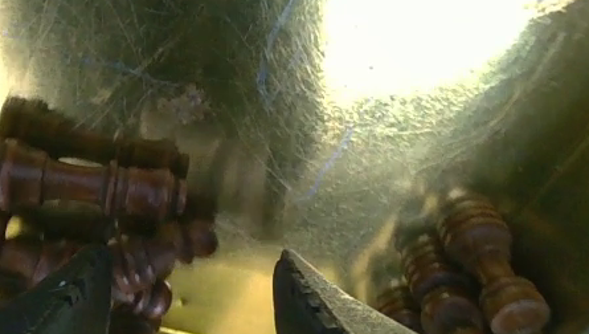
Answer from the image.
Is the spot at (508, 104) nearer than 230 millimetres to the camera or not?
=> yes
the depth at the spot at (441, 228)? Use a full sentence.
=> From the look of it, the spot at (441, 228) is 162 millimetres from the camera.
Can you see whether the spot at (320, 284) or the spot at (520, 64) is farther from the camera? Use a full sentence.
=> Of the spot at (320, 284) and the spot at (520, 64), the camera is farther from the spot at (520, 64).
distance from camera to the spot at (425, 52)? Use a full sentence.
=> The scene depth at the spot at (425, 52) is 131 millimetres.
